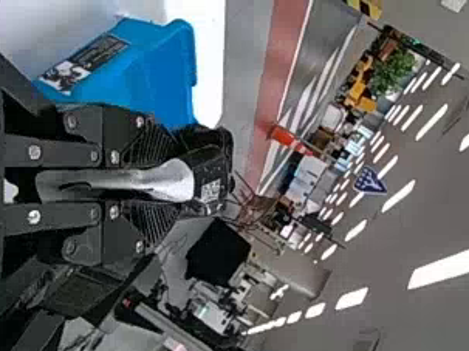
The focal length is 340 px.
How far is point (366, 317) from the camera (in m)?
4.53
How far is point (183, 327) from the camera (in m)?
2.36
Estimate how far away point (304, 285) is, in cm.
739.4
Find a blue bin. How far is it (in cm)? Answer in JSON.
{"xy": [146, 74], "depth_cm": 46.1}
